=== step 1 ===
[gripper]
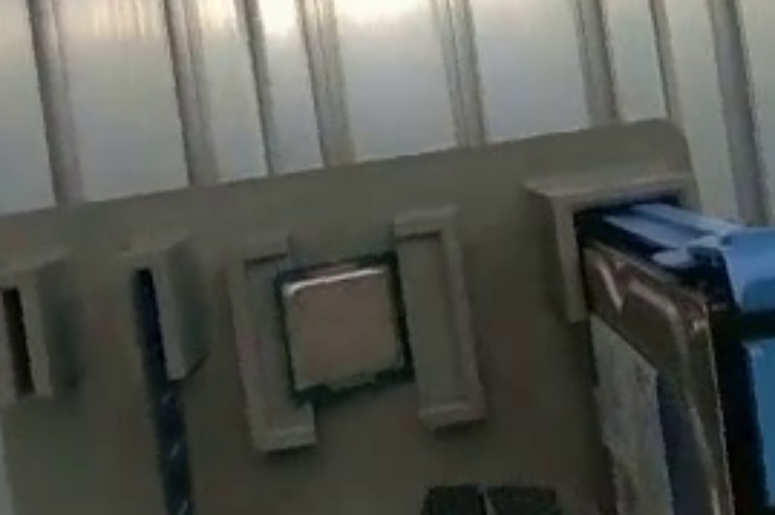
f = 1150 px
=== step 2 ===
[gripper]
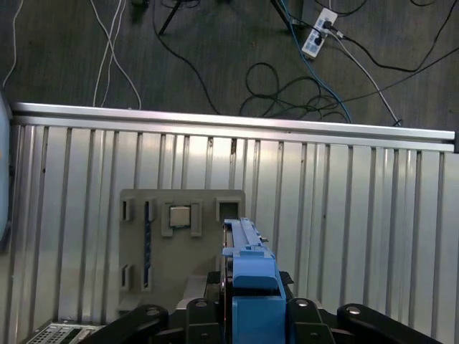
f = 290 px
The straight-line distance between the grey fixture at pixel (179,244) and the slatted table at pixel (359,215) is 12.1 inches.
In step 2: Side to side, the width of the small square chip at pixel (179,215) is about 1.3 inches.
